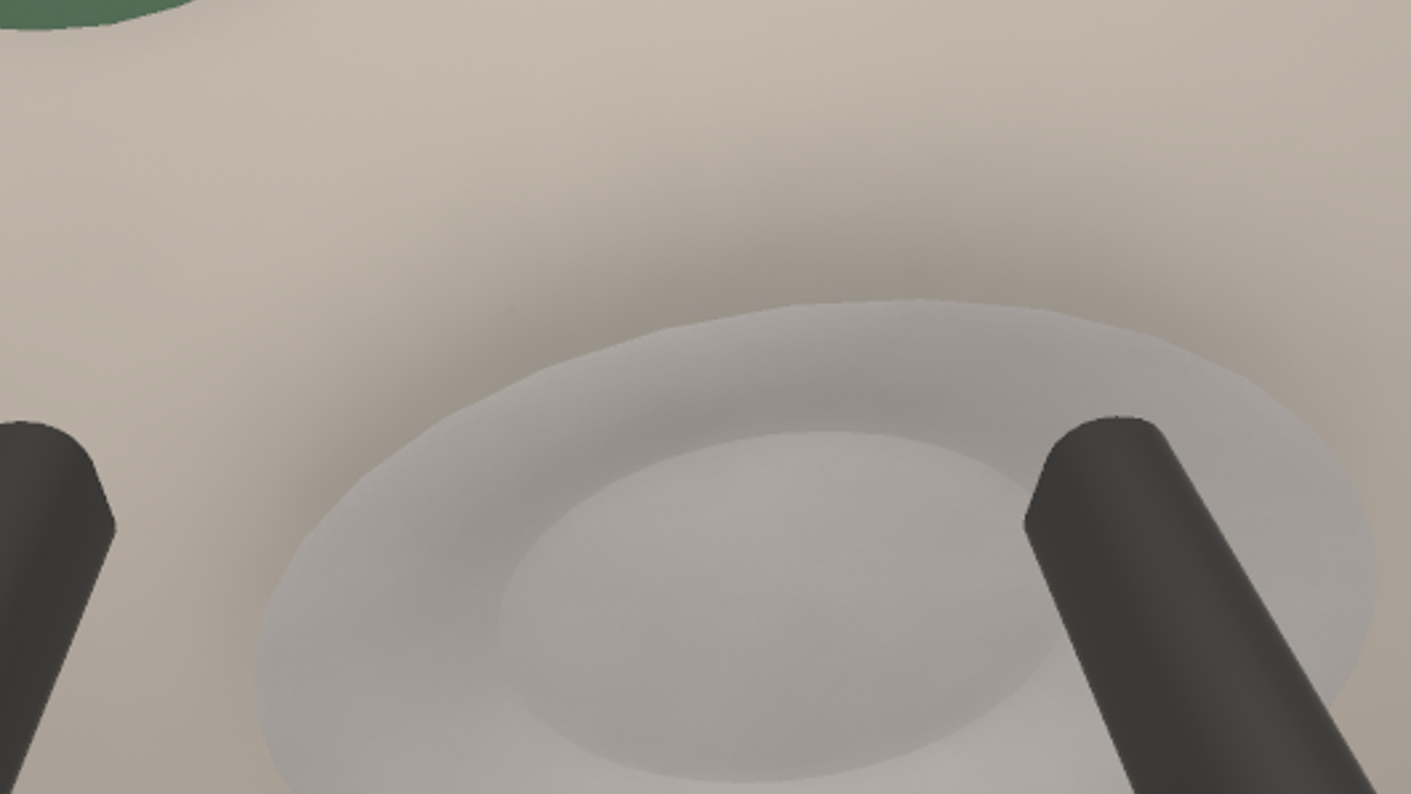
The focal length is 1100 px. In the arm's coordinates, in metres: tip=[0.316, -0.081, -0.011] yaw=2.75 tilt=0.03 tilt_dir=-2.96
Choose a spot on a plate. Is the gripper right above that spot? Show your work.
Plate: at (768, 603)
Where the gripper would land: (564, 364)
Offset right in the image ≈ 0.037 m
Offset up in the image ≈ -0.074 m
Image right, in the arm's axes = (cos(yaw), sin(yaw)) = (cos(2.75), sin(2.75)) = (-0.924, 0.382)
Image up, in the arm's axes = (-sin(yaw), cos(yaw)) = (-0.382, -0.924)
Move = offset right × image right + offset up × image up = 0.037 × (-0.924, 0.382) + (-0.074) × (-0.382, -0.924) = (-0.006, 0.083) m
New position = tip + move = (0.316, -0.081) + (-0.006, 0.083) = (0.310, 0.002) m
Length of the move = √((-0.006)² + 0.083²) = 0.083 m
Lined up (within 0.02 m)? 0.083 ≥ 0.02, so no
